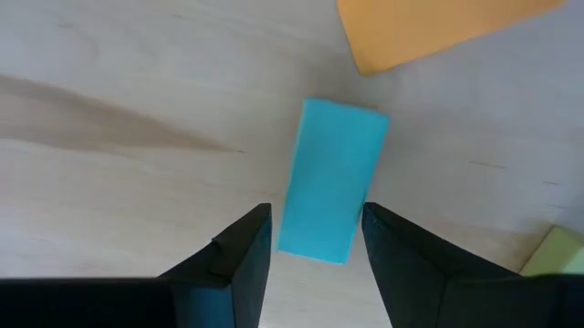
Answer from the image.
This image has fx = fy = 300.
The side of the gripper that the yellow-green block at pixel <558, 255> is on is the right.
